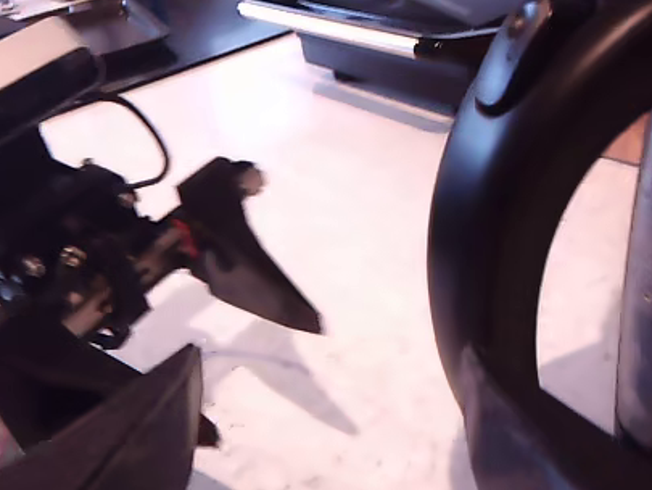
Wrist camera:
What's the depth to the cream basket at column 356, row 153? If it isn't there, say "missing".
missing
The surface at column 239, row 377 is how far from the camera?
The estimated depth of the surface at column 239, row 377 from the camera is 418 mm.
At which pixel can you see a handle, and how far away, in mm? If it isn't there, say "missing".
column 519, row 228, 186 mm
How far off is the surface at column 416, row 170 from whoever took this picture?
The distance between the lens and the surface at column 416, row 170 is 614 mm.
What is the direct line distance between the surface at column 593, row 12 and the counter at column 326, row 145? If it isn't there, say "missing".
In the real scene, the surface at column 593, row 12 and the counter at column 326, row 145 are separated by 514 mm, point to point.
